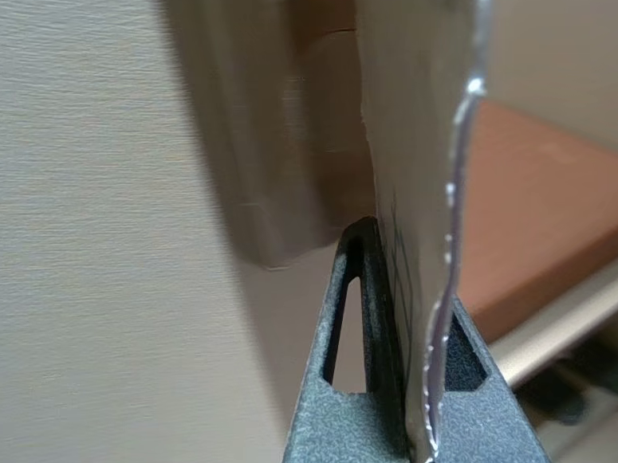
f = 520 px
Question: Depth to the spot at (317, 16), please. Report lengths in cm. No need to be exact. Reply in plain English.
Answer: The camera is separated from the spot at (317, 16) by 14 cm.

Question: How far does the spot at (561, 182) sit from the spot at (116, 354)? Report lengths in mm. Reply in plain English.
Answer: The spot at (116, 354) and the spot at (561, 182) are 765 mm apart.

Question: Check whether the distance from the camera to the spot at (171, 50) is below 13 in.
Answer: yes

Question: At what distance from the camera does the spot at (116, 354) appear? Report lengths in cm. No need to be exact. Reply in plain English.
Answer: The spot at (116, 354) sits 19 cm from the camera.

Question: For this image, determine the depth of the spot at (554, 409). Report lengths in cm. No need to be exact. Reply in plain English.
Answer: In camera coordinates, the spot at (554, 409) has a depth of 93 cm.

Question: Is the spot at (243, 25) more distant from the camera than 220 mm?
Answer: no

